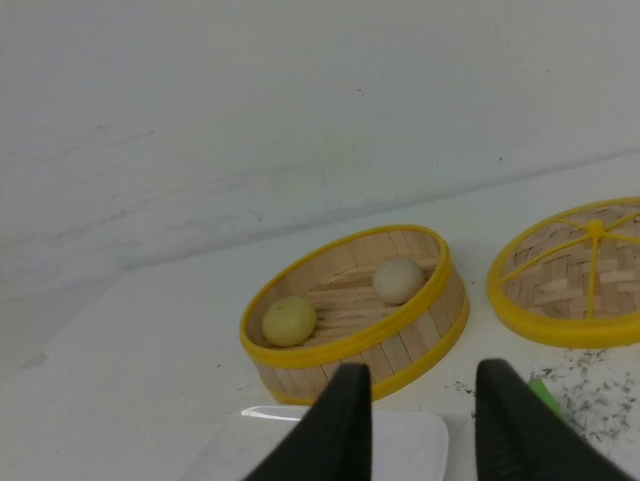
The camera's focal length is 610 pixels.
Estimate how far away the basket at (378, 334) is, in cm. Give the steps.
Physical size: about 20.2 cm
Edges: (257, 369), (455, 270)
Size in pixels = sqrt((455 - 257)^2 + (369 - 270)^2) = 221 px
Distance = focal length * physical size / size in pixels = 610 * 20.2 / 221 = 55.8 cm
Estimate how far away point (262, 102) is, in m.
0.874
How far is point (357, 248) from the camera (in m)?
0.703
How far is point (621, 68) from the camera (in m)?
0.718
